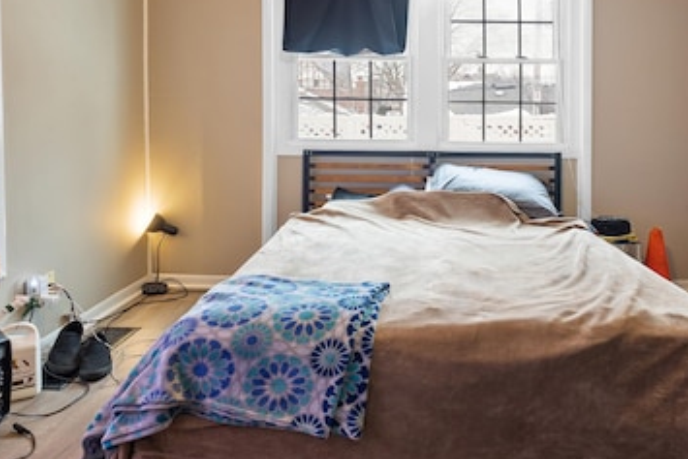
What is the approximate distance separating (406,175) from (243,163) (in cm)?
109

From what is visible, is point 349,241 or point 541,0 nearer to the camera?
point 349,241

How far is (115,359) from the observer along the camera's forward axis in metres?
3.36

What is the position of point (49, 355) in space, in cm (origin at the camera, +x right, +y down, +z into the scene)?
(-133, 57, 320)

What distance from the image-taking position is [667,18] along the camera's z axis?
13.2 ft

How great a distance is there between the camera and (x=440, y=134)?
4425 millimetres

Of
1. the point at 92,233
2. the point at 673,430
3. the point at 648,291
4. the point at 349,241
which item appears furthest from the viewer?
the point at 92,233

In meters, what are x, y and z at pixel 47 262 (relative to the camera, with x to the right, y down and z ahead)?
(-1.44, 0.15, 3.40)

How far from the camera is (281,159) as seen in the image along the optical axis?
14.8 ft

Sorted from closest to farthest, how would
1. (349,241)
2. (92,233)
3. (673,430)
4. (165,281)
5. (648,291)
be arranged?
(673,430) → (648,291) → (349,241) → (92,233) → (165,281)

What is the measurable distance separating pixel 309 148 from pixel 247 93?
0.54 m

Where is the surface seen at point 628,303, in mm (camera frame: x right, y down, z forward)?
(893, 231, 1955)

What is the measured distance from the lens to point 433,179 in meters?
4.18

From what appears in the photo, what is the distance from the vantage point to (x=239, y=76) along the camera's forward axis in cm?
439

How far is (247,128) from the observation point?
4413 mm

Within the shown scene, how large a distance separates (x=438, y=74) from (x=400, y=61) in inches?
11.3

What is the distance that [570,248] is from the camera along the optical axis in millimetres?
2883

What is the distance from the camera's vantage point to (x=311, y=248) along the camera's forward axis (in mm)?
2967

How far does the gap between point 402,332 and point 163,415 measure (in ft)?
2.29

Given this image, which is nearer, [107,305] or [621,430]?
[621,430]

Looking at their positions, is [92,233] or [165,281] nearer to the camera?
[92,233]

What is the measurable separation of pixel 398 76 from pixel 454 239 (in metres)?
1.70

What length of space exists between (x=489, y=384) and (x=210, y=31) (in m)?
3.36
